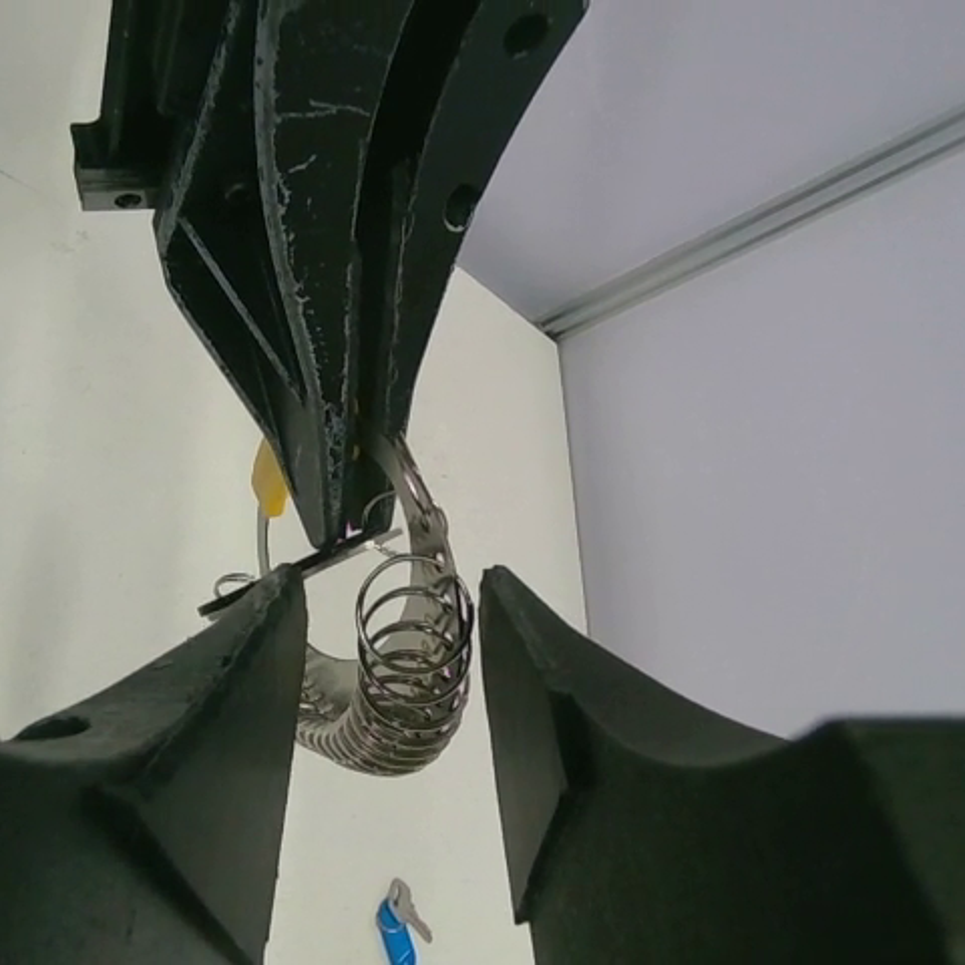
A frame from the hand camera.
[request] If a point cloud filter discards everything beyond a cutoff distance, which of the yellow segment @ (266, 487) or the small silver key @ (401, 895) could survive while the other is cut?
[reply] the yellow segment
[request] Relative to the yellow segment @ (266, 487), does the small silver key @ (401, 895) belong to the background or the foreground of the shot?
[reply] the background
